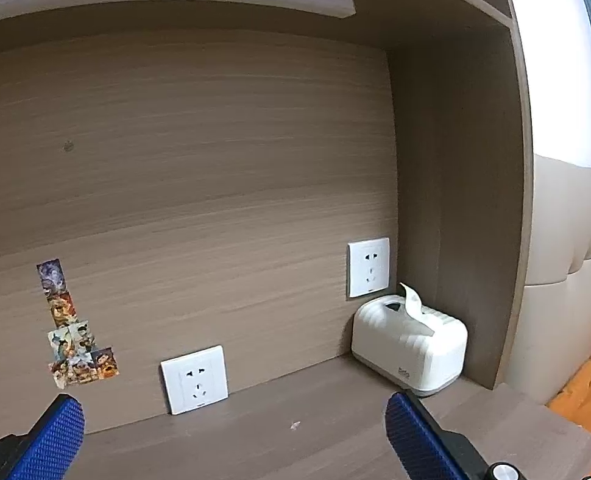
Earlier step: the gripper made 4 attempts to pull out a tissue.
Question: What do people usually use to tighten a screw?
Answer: A screwdriver.

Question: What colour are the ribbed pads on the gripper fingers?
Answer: The ribbed pads on the gripper fingers are blue.

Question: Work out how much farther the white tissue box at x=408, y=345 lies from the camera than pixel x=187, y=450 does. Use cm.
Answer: Around 10 cm

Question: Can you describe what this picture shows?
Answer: A robot's gripper is held over a wooden surface with a panelled back, where there are two power sockets, some small colourful stickers and a tissue box.

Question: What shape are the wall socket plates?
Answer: The wall socket plates are square.

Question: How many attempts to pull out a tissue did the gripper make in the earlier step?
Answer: The gripper made 4 attempts.

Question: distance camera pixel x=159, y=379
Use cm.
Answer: Around 44 cm

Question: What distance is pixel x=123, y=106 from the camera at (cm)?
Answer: Around 37 cm

